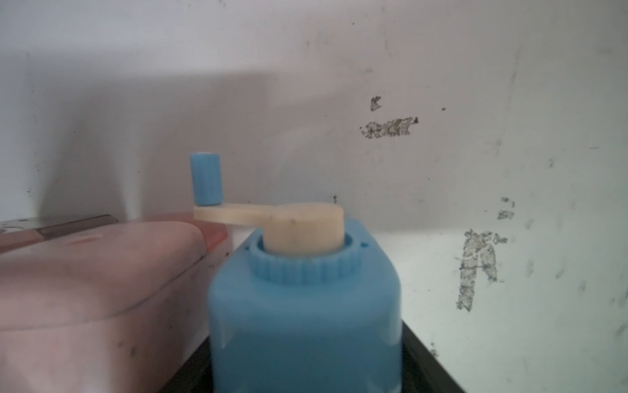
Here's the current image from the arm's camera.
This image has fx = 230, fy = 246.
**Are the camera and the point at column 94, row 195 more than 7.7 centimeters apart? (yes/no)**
Yes.

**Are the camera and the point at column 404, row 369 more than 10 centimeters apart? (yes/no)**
No.

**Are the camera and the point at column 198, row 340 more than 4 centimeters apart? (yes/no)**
Yes.

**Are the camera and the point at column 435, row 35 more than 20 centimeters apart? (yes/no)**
No.

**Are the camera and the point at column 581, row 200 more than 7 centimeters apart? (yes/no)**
Yes.

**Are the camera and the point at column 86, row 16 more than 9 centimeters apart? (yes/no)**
Yes.

